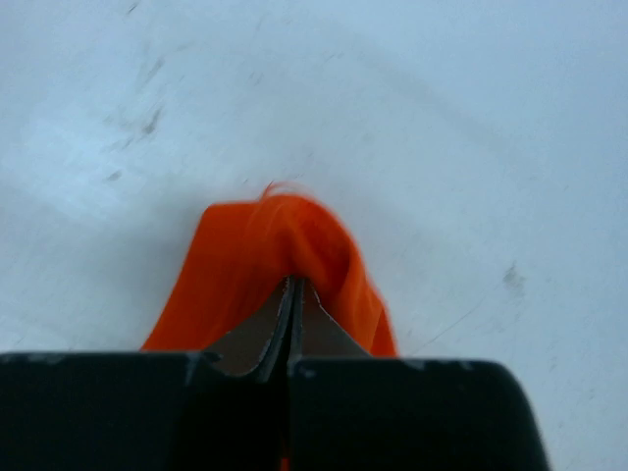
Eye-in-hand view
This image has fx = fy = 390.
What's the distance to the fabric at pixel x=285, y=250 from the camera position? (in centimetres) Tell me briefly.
The camera is 15.7 cm from the fabric at pixel x=285, y=250.
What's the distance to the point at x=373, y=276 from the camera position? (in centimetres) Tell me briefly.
The camera is 18.0 cm from the point at x=373, y=276.
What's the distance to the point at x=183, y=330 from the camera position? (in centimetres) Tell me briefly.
The camera is 14.9 cm from the point at x=183, y=330.
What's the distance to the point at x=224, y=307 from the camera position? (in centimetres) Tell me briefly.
The camera is 15.2 cm from the point at x=224, y=307.
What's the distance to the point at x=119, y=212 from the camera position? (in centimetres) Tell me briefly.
The camera is 14.4 cm from the point at x=119, y=212.
